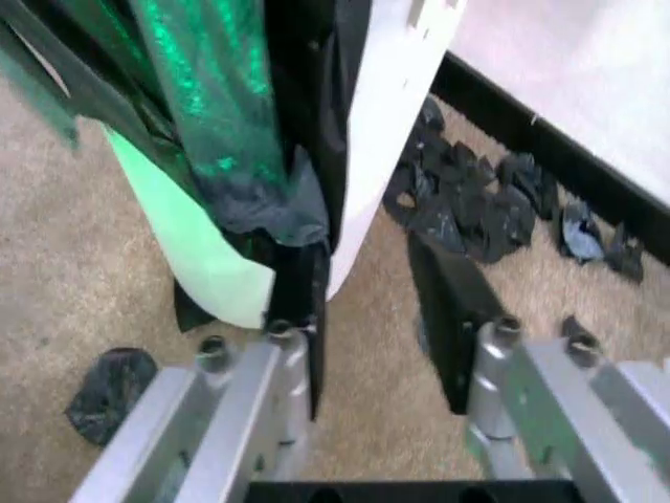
<question>I want the depth gap: how far behind the spot at (54, 162) is the spot at (424, 117)?</question>
<answer>approximately 0.111 m</answer>
<question>Which is the more distant of the spot at (573, 212) and the spot at (114, 220)?</question>
<answer>the spot at (573, 212)</answer>
<question>How far does the spot at (497, 211) sit from the spot at (114, 220)?</question>
<answer>approximately 0.433 m</answer>
<question>How distant is the spot at (66, 284) from the spot at (573, 212)?</question>
<answer>approximately 0.563 m</answer>
<question>The spot at (497, 211) is it farther from camera than the spot at (52, 355)? Answer yes or no.</question>
<answer>yes</answer>
<question>What's the depth of the spot at (66, 284) in this frame?</question>
<answer>approximately 0.308 m</answer>
<question>dist the spot at (52, 355) to the spot at (424, 117)?</question>
<answer>approximately 0.455 m</answer>
